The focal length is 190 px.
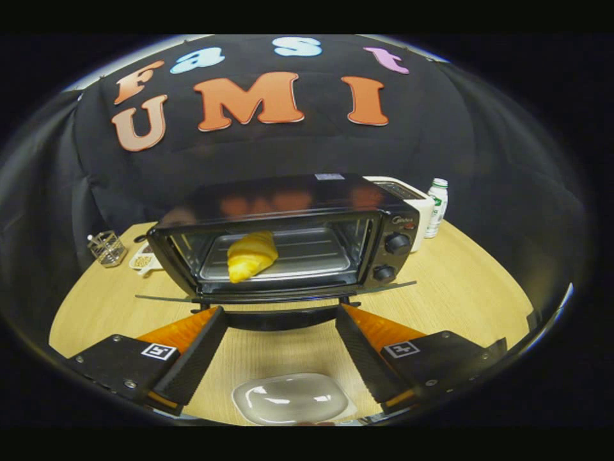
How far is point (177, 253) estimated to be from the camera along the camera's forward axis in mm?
237

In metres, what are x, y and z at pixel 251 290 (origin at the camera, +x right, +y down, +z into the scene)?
(-0.099, 0.110, 0.318)

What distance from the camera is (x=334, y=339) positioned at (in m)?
0.268

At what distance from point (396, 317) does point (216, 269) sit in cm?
38.3

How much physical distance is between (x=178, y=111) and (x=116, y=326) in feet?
3.017

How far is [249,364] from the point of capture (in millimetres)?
214

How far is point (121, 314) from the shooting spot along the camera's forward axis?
0.693 ft

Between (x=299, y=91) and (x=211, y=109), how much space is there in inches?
16.12

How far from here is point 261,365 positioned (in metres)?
0.216

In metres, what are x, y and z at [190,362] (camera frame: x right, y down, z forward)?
(-0.056, 0.072, 0.062)

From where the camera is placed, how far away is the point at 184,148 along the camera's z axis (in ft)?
2.200

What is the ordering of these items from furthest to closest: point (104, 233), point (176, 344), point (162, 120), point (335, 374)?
1. point (162, 120)
2. point (104, 233)
3. point (335, 374)
4. point (176, 344)

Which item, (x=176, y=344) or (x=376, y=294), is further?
(x=376, y=294)

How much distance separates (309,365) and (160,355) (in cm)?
24.2

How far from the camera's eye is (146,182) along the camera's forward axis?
681 mm

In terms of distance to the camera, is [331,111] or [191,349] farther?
[331,111]

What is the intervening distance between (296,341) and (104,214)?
1.195 metres

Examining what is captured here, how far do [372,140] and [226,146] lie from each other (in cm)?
70.8

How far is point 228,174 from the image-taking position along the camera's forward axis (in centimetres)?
78.6

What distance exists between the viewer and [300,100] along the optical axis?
25.61 inches

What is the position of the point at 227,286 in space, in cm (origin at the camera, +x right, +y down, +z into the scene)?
(-14.5, 10.5, 31.1)

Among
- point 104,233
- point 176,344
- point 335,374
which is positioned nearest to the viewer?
point 176,344

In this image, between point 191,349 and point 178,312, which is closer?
point 191,349
